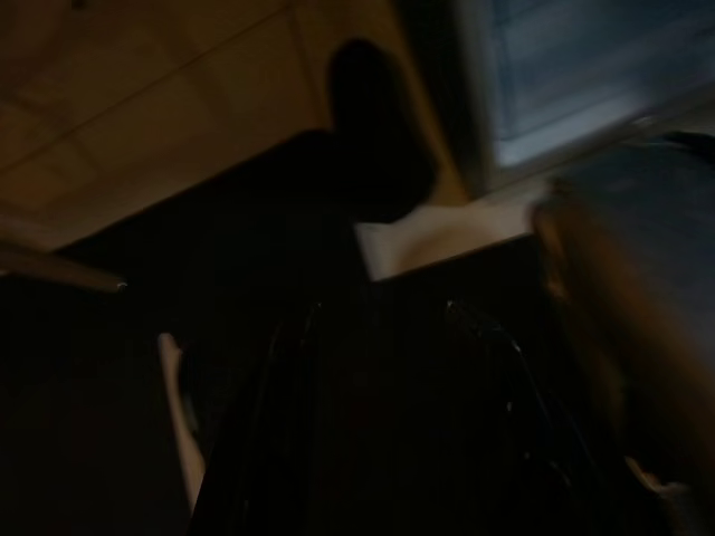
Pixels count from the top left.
Which of pixel [533, 385] and pixel [685, 66] is at the greater distance from the camera? Answer: pixel [685, 66]
Could you check which is nearer to the camera, pixel [494, 243] or pixel [527, 46]? Answer: pixel [527, 46]
How far does the camera sit from pixel [393, 278], in inches? Just the number. Answer: 21.3
Please report the distance between the lens and pixel [403, 225]. I need it in inches. Just the number. Answer: 21.4
What's the camera depth reading for pixel [75, 114], in inches? Just the number. Answer: 32.1
